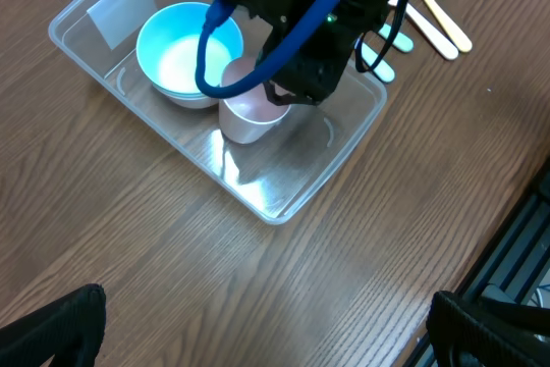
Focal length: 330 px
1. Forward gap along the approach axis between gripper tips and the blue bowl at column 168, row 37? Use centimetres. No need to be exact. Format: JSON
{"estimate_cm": 37}
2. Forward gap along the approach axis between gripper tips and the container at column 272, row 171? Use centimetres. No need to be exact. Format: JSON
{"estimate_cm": 30}
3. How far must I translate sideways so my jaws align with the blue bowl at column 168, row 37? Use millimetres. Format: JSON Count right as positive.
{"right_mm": -123}
